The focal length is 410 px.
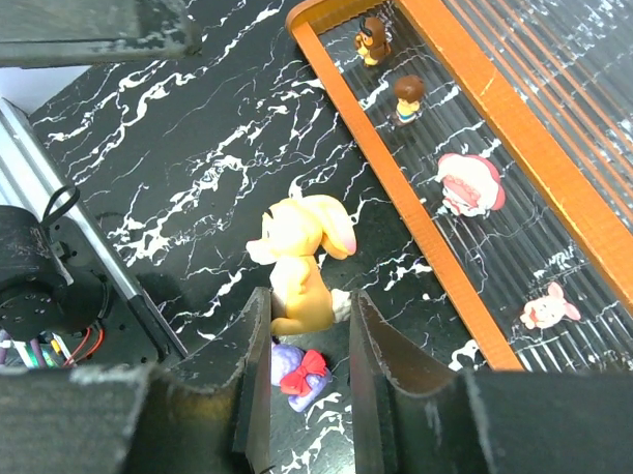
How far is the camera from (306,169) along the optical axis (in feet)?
1.346

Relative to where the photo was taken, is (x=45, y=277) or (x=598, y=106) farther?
(x=598, y=106)

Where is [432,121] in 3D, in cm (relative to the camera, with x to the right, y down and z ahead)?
(11.5, -11.4, 40.3)

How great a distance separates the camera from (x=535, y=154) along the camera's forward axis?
212 mm

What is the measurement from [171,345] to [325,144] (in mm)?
246

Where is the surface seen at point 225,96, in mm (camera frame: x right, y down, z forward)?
(-102, -157, 455)

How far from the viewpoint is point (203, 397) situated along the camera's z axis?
0.043 metres

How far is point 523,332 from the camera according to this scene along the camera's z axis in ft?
1.081

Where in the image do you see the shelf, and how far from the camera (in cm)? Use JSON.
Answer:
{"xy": [418, 220], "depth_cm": 35.0}

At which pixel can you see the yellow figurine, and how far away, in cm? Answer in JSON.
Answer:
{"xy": [298, 260], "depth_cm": 13.5}

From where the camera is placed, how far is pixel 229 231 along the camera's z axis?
403mm

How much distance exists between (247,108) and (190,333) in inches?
9.63

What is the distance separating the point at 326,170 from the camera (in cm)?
40.6

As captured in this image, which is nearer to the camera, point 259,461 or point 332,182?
point 259,461

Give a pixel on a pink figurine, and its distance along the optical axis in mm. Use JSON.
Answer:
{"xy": [546, 306], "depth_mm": 280}

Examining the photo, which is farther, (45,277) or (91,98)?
(91,98)

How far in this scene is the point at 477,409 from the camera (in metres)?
0.033

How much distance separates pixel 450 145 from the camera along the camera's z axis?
0.392m

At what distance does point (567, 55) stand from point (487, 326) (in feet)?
0.961

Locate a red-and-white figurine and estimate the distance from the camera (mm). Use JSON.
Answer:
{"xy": [467, 184], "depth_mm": 302}
